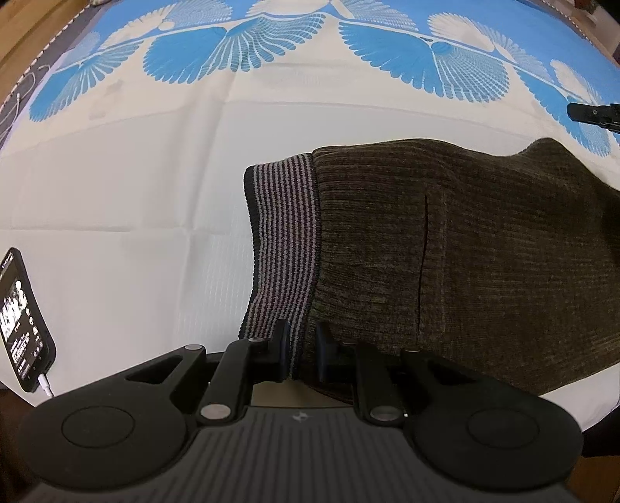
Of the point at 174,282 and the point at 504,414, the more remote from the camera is the point at 174,282.
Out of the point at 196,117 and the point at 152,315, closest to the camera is the point at 152,315.
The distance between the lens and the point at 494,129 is 25.9 cm.
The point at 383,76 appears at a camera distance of 27.9 cm.
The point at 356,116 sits 26.0 cm from the camera.
